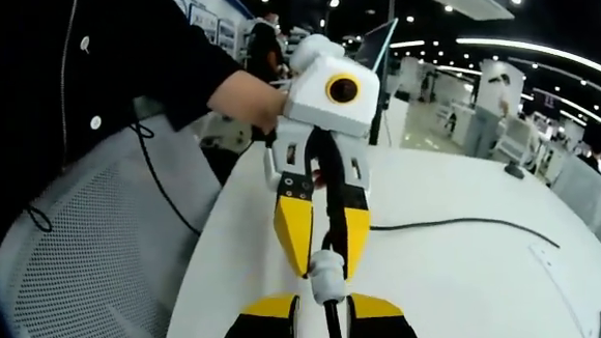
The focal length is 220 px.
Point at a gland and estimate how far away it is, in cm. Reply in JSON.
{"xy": [325, 272], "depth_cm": 12.0}
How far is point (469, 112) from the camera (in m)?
2.942
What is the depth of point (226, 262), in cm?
23.7
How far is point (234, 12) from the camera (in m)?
2.809
